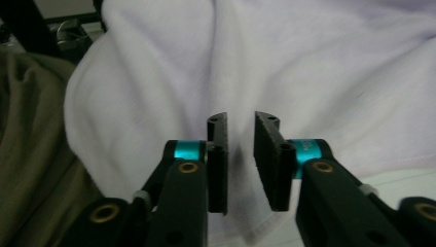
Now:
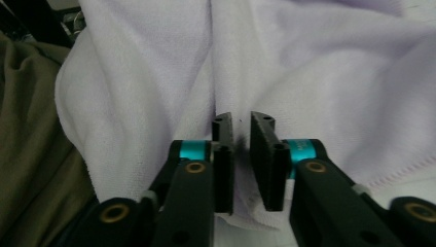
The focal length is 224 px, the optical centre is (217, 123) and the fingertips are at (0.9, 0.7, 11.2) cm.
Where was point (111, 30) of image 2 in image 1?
[136, 44]
